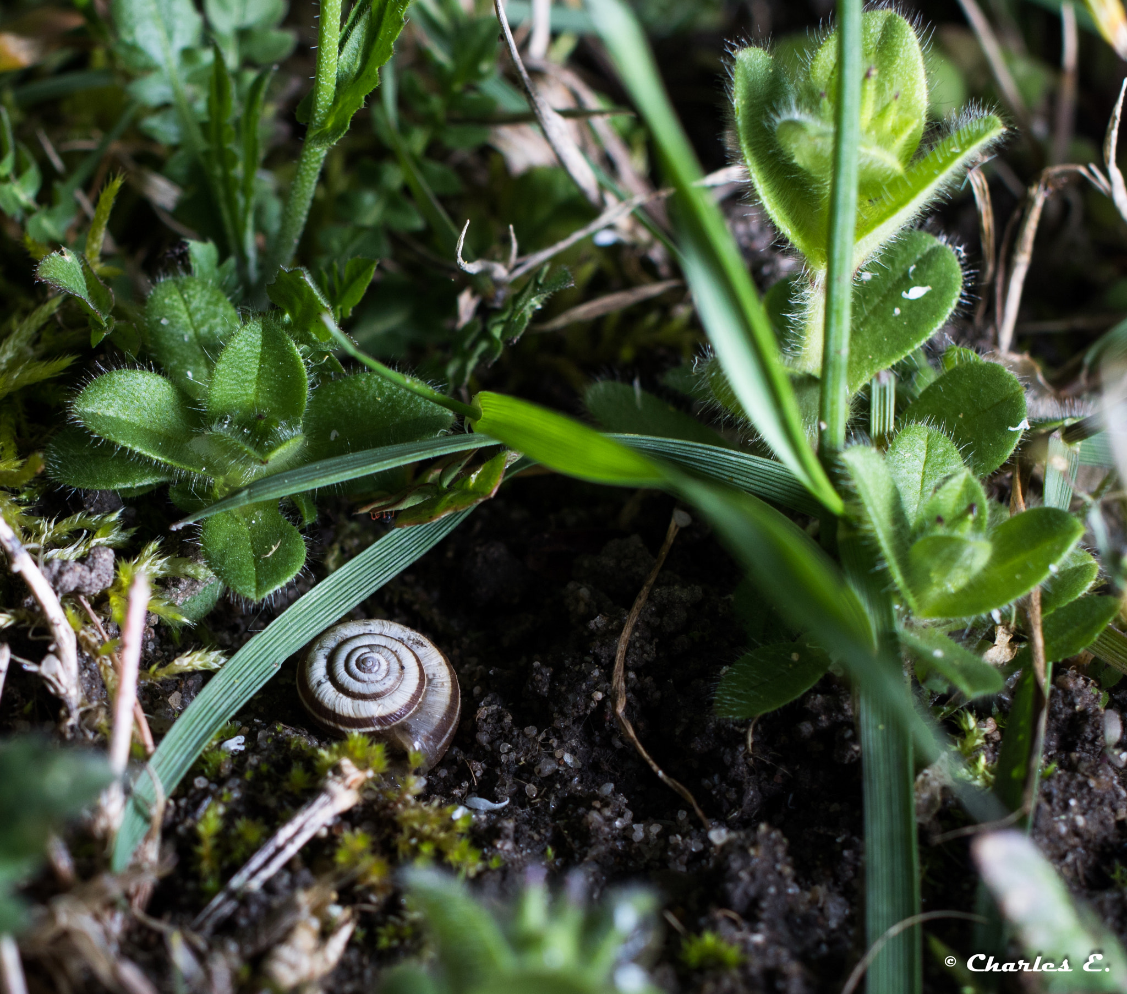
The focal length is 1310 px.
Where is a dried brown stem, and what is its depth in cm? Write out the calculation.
Position in the image: (622, 661)
Opposite edges: (674, 511), (706, 829)
Apparent size = √((706 − 674)² + (829 − 511)²) = 320 px
Actual size ≈ 2.2 cm
Depth = focal length × actual size / apparent size = 1310 × 2.2 / 320 = 9.0 cm
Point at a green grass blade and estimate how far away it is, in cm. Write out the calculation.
Position in the image: (268, 663)
Opposite edges: (113, 859), (468, 511)
Apparent size = √((468 − 113)² + (859 − 511)²) = 497 px
Actual size ≈ 3.4 cm
Depth = focal length × actual size / apparent size = 1310 × 3.4 / 497 = 9.0 cm
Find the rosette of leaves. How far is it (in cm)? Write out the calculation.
Position in the image: (233, 418)
Opposite edges: (48, 459), (447, 411)
Apparent size = √((447 − 48)² + (459 − 411)²) = 402 px
Actual size ≈ 2.8 cm
Depth = focal length × actual size / apparent size = 1310 × 2.8 / 402 = 9.1 cm
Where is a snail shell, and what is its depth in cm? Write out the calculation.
Position in the image: (382, 685)
Opposite edges: (306, 651), (457, 719)
Apparent size = √((457 − 306)² + (719 − 651)²) = 166 px
Actual size ≈ 1.1 cm
Depth = focal length × actual size / apparent size = 1310 × 1.1 / 166 = 8.7 cm
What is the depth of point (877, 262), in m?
0.096
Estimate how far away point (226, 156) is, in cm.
10.5
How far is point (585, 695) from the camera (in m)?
0.092
